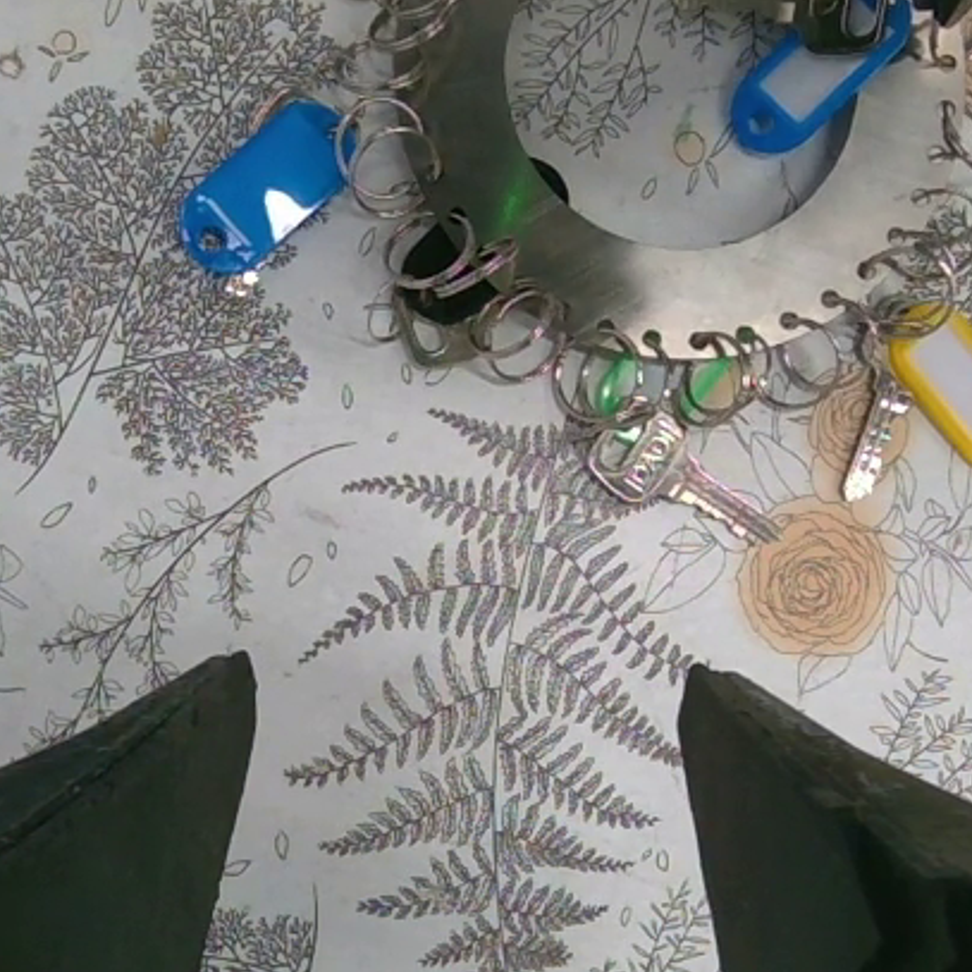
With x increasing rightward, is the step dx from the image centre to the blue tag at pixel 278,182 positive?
No.
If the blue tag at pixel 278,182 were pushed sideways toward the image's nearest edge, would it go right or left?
Left.
